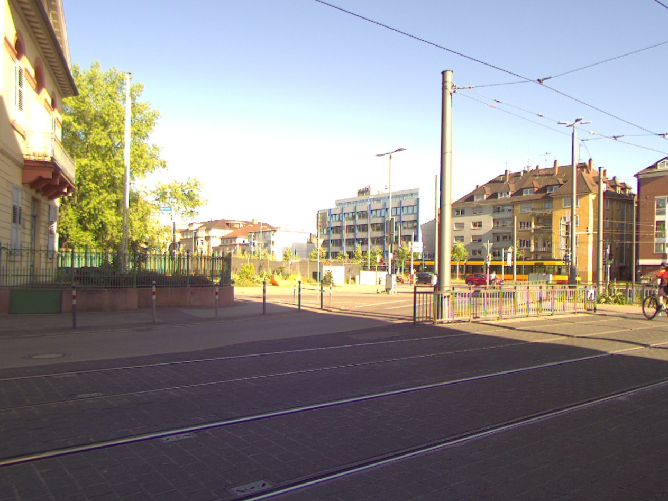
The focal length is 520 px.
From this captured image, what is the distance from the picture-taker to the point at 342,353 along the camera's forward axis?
8189mm

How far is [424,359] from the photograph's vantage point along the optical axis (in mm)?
7878

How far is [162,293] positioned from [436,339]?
388 inches

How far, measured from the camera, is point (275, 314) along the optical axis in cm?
1514

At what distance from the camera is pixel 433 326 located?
481 inches

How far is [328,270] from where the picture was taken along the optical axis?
4976 centimetres

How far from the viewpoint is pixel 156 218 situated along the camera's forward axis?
2307 inches

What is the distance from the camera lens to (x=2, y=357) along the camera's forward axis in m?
7.47

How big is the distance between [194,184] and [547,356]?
55379 mm

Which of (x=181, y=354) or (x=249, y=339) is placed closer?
(x=181, y=354)

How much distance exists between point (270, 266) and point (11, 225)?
39.2 metres

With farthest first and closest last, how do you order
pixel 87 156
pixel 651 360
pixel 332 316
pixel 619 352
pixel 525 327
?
1. pixel 87 156
2. pixel 332 316
3. pixel 525 327
4. pixel 619 352
5. pixel 651 360

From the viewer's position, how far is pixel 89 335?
10.2m

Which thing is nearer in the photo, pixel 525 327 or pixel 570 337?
pixel 570 337

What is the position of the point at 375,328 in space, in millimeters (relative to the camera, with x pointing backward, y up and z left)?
(-11472, -1653, -879)

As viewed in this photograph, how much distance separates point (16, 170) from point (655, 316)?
65.3ft

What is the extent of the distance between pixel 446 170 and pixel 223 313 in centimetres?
730

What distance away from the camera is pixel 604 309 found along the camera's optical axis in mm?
18329

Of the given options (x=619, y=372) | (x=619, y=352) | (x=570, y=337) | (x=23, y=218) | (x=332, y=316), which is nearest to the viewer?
(x=619, y=372)

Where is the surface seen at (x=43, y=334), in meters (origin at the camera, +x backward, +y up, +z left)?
(-10.34, -1.66, 6.05)

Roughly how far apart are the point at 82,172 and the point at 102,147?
10.3 ft

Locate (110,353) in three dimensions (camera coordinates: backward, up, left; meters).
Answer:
(-7.64, -1.51, 3.41)

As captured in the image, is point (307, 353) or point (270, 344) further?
point (270, 344)
